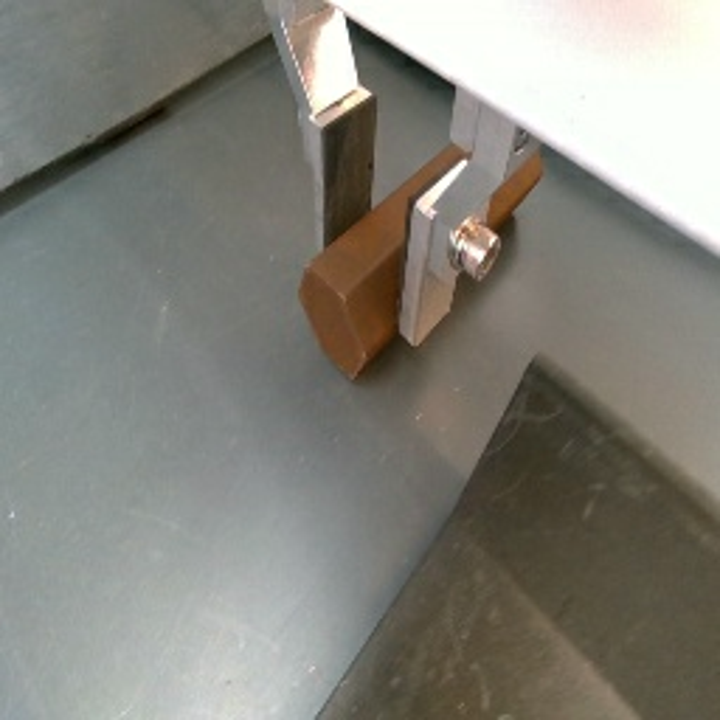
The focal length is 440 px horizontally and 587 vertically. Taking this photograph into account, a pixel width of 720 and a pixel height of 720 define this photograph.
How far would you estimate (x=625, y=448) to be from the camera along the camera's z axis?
100 millimetres

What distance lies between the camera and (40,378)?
15.4 centimetres

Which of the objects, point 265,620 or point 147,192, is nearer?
point 265,620

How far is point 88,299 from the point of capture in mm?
170

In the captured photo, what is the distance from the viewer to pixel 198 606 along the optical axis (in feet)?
0.39

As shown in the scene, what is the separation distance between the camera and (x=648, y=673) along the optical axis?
0.326ft

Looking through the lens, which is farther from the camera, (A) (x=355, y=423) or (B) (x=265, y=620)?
(A) (x=355, y=423)

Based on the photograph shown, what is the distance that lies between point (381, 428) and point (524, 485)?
0.155 feet

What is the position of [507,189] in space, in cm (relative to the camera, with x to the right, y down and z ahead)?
(6.2, -5.1, 17.3)

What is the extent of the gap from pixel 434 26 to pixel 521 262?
0.369ft

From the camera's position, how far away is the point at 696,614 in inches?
3.70

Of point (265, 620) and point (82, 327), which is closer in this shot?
point (265, 620)

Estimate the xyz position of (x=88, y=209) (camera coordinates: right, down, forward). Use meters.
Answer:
(-0.117, -0.051, 0.194)

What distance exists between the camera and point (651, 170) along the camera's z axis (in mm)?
62

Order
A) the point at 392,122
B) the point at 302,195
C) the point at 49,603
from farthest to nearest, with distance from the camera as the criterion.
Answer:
the point at 392,122, the point at 302,195, the point at 49,603

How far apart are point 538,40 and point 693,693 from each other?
0.10m

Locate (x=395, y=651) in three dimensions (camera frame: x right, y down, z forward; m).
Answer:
(0.011, 0.053, 0.108)

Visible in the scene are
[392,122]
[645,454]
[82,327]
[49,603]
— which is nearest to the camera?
[645,454]

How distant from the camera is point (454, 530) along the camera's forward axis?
0.12 meters

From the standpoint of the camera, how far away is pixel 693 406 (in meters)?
0.15

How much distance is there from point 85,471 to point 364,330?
9.4 cm

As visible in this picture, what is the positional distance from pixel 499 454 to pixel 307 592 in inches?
2.32

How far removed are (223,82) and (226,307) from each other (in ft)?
0.41
